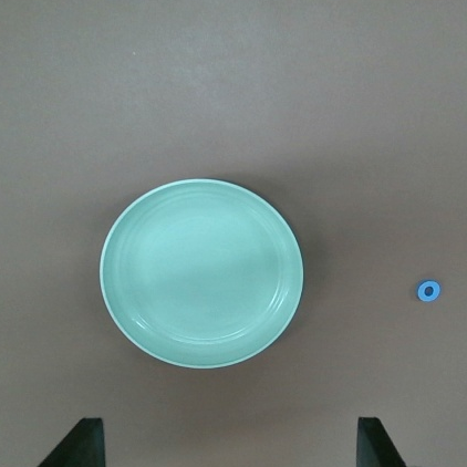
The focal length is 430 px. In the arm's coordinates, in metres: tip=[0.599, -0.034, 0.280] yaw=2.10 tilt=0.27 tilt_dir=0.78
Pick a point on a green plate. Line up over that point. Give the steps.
Green plate: pixel (203, 259)
Where the gripper would land: (228, 231)
Gap right in the picture ≈ -0.026 m
Gap up in the picture ≈ -0.027 m
Picture right, in the arm's axes = (cos(yaw), sin(yaw)) = (cos(2.10), sin(2.10)) = (-0.505, 0.863)
Picture up, in the arm's axes = (-sin(yaw), cos(yaw)) = (-0.863, -0.505)
Move = gap right · picture right + gap up · picture up = -0.026 · (-0.505, 0.863) + (-0.027) · (-0.863, -0.505) = (0.036, -0.009) m
Target = tip + move = (0.599, -0.034) + (0.036, -0.009) = (0.635, -0.043) m
Length of the move = √(0.036² + (-0.009)²) = 0.037 m
Lined up already (within 0.02 m)? 0.037 ≥ 0.02, so no
